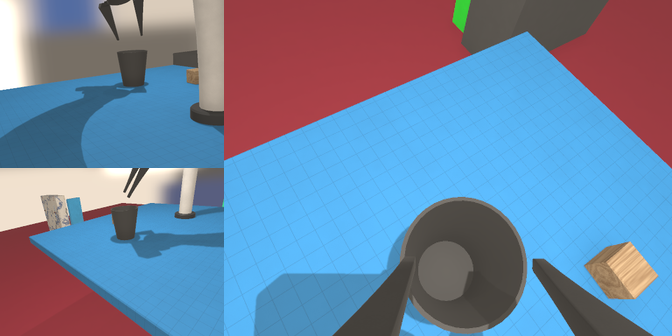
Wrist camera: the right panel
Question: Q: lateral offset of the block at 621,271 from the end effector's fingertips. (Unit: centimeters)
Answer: Right: 15.9 cm

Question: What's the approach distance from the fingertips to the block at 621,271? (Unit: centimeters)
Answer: Roughly 11.2 cm

